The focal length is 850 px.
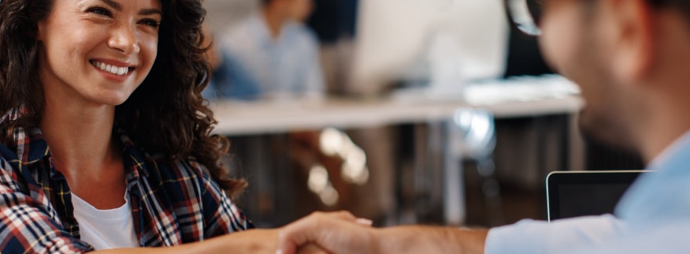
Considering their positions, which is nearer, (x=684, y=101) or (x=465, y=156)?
(x=684, y=101)

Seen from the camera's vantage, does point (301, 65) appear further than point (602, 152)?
Yes

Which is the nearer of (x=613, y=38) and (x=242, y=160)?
(x=613, y=38)

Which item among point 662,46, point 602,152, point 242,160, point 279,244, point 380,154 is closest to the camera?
point 662,46

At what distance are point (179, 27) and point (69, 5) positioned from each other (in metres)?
0.08

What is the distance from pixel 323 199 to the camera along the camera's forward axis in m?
1.24

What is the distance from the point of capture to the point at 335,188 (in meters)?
1.24

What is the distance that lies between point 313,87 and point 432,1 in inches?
24.1

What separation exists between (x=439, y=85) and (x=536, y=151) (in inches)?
16.1

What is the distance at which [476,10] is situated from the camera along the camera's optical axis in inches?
98.8

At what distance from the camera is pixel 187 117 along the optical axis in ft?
2.21

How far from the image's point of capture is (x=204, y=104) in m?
0.69

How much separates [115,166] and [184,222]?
0.08 metres

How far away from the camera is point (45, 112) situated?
59 centimetres

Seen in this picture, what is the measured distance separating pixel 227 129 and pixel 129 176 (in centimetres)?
201

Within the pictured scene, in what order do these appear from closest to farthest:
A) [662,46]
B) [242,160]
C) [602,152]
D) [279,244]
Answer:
[662,46] → [279,244] → [602,152] → [242,160]

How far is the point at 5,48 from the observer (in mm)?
556

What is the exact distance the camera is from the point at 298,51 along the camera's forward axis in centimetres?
276

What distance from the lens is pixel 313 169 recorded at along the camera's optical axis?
5.24ft

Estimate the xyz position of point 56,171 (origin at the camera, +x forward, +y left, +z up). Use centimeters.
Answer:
(60, 20, -3)

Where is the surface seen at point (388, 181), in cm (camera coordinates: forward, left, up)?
(326, -17, -21)

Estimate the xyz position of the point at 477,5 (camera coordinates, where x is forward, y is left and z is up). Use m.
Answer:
(2.47, -0.39, 0.36)

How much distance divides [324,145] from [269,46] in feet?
1.88
